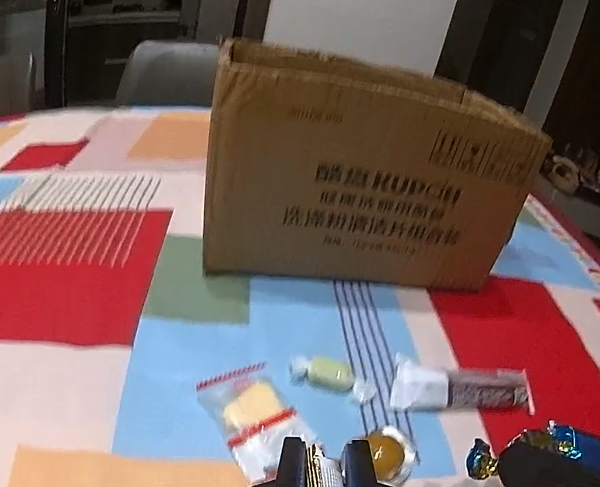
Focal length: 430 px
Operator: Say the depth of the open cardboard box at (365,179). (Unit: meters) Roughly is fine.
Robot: 0.27 meters
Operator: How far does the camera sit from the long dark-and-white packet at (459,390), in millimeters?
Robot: 233 millimeters
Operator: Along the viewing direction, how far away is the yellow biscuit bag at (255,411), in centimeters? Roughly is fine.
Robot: 21 centimeters
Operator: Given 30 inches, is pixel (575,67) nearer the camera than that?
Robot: No
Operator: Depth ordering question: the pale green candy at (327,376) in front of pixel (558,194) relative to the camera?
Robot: Yes
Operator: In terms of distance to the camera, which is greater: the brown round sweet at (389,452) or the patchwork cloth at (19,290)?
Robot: The patchwork cloth
